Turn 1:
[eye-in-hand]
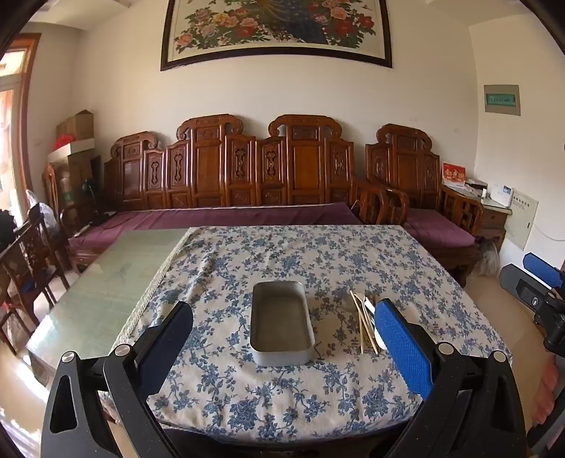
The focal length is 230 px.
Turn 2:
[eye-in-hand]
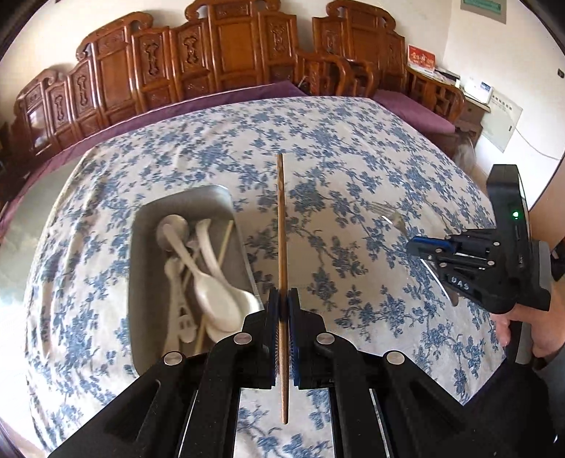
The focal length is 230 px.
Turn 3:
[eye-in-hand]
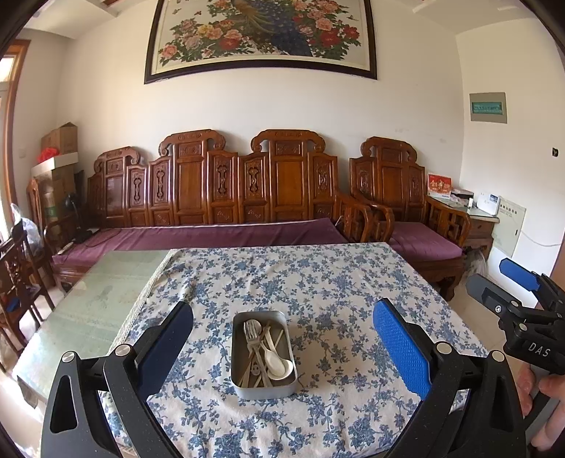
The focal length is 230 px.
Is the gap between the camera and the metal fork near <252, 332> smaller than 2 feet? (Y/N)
Y
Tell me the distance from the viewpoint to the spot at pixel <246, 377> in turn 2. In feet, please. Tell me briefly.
Somewhere near 0.2 feet.
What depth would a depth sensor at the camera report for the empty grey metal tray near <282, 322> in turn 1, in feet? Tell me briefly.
Around 1.6 feet.
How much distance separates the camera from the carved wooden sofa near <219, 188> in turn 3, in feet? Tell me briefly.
Somewhere near 5.0 feet.
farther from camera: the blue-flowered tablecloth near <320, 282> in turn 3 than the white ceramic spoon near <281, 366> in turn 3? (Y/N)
Y
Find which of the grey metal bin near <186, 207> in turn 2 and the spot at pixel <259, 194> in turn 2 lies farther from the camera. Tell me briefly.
Farther: the spot at pixel <259, 194> in turn 2
